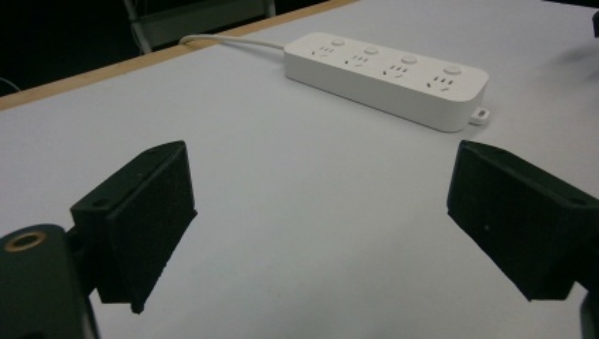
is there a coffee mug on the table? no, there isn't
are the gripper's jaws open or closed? open
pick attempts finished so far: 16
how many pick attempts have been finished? 16 attempts
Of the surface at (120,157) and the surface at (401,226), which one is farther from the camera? the surface at (120,157)
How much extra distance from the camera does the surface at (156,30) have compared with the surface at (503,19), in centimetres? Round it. 81 cm
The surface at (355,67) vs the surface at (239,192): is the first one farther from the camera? yes
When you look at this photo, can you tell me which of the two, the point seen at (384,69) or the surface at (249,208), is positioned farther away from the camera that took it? the point seen at (384,69)
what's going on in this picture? a gripper with two dark jaws is held over a white tabletop, with a white power strip lying further back.
